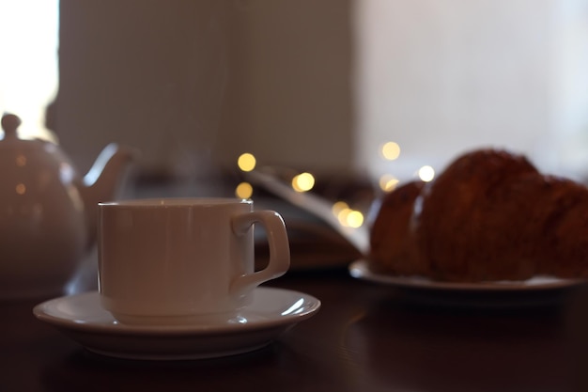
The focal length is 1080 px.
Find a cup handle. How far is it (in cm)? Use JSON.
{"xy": [274, 248], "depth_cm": 54.5}
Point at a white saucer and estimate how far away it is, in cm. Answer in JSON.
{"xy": [177, 337], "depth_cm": 49.9}
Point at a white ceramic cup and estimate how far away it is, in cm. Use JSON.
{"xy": [184, 258], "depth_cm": 54.1}
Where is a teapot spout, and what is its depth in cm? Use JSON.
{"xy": [103, 181], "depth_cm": 78.5}
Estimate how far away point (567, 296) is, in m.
0.696
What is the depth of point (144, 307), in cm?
53.8
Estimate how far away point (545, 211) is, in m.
0.664
